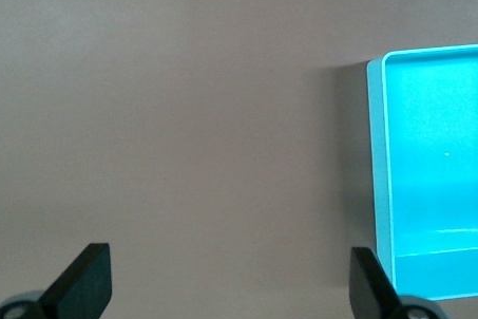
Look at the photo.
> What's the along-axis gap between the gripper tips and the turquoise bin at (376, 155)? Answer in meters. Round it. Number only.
0.40
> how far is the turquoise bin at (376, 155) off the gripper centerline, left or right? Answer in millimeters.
174 to the right
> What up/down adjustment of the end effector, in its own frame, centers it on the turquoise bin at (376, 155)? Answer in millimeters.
57 down
